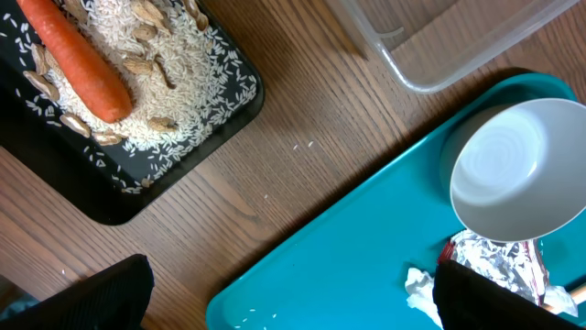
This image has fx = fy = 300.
Estimate the camera's range to the point at (521, 308). (Unit: millimetres) Roughly is fine.
roughly 63 mm
Estimate the camera's range to the point at (151, 80). (Unit: millimetres) Roughly is fine.
roughly 234 mm
Estimate the camera's range to the point at (456, 158). (Unit: millimetres) Roughly is fine.
roughly 222 mm
Estimate the camera's range to the point at (224, 169). (Unit: millimetres) Roughly is fine.
roughly 275 mm
